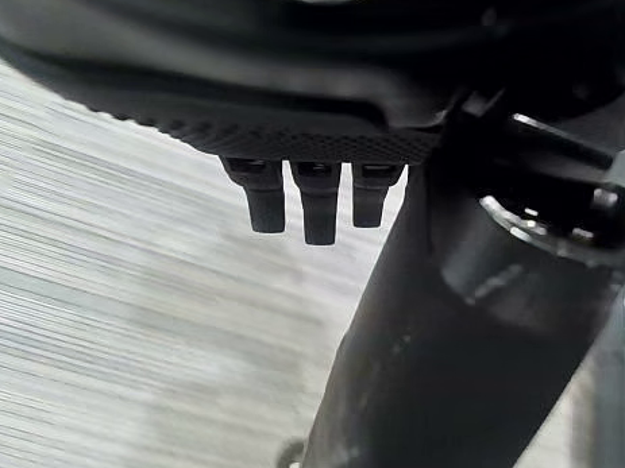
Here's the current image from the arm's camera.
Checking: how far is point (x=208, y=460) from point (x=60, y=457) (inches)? 6.6 in
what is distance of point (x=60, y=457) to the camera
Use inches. 20.8 in
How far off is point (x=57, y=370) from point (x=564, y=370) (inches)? 24.7 in
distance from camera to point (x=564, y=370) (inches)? 2.2 in
